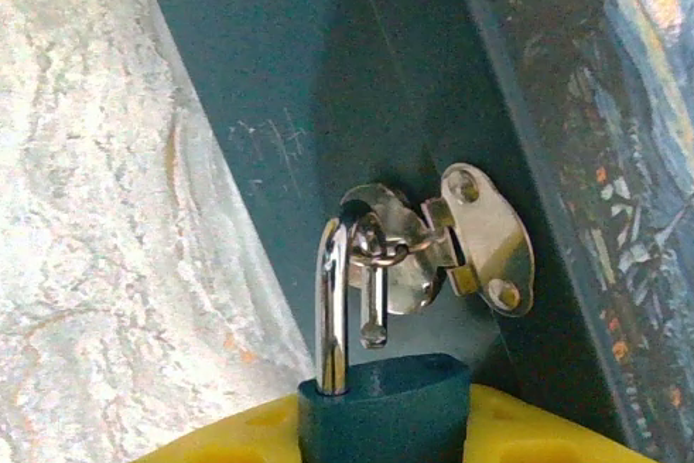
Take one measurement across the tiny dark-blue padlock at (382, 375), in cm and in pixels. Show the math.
Physical size: about 2.2 cm
Endpoints: (317, 375), (468, 375)
Size in pixels = 468 - 317 = 151 px
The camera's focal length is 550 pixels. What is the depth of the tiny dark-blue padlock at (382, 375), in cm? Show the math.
Distance = focal length * physical size / size in pixels = 550 * 2.2 / 151 = 8.0 cm
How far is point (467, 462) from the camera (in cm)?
7.1
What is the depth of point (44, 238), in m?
0.144
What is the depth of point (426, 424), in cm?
7.6
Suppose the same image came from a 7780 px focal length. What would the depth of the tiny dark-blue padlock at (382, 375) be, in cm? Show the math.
Distance = focal length * physical size / size in pixels = 7780 * 2.2 / 151 = 113.4 cm
